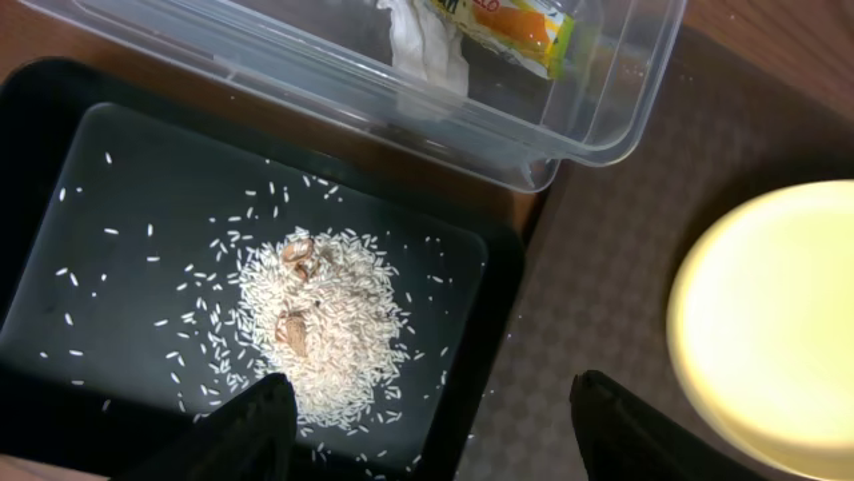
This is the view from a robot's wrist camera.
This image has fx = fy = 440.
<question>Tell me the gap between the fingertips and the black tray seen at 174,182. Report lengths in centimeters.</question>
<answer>It measures 22.2 centimeters.</answer>
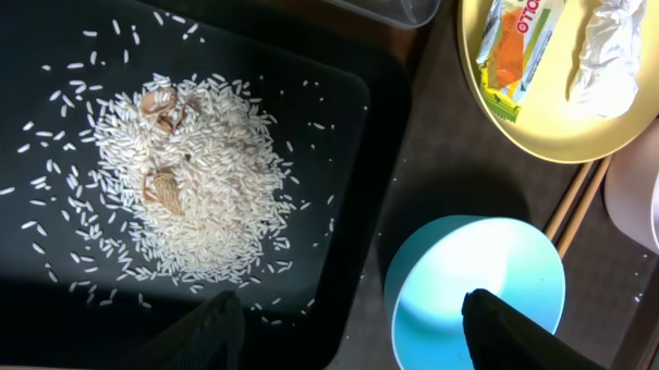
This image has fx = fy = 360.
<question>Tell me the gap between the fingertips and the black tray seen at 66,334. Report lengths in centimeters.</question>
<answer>It measures 17.3 centimeters.</answer>
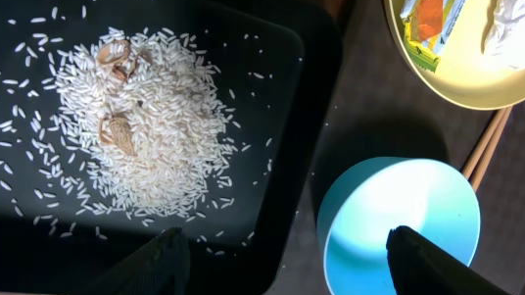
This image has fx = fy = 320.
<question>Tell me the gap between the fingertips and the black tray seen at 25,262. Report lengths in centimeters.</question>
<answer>It measures 17.4 centimeters.</answer>
